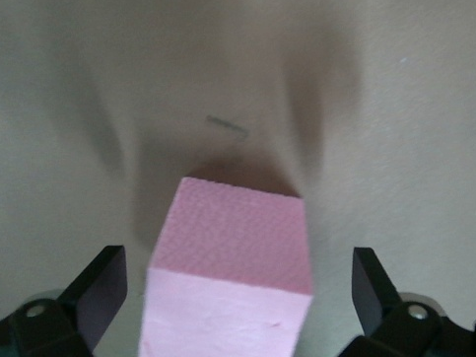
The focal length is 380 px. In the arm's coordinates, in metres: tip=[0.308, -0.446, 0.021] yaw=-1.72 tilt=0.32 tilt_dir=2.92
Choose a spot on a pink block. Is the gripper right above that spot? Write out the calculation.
Pink block: pixel (231, 279)
Spot straight below the gripper: (239, 269)
Gap right in the picture ≈ 0.000 m
Gap up in the picture ≈ 0.022 m, after correcting for the viewing angle (in raw pixels, the point is below the landing spot)
Picture right, in the arm's axes = (cos(yaw), sin(yaw)) = (cos(-1.72), sin(-1.72)) = (-0.149, -0.989)
Picture up, in the arm's axes = (-sin(yaw), cos(yaw)) = (0.989, -0.149)
Move = gap right · picture right + gap up · picture up = 0.000 · (-0.149, -0.989) + 0.022 · (0.989, -0.149) = (0.022, -0.003) m
Target = tip + move = (0.308, -0.446) + (0.022, -0.003) = (0.330, -0.449) m
Distance to move = √(0.022² + (-0.003)²) = 0.022 m
Lined up (within 0.02 m)? 0.022 ≥ 0.02, so no
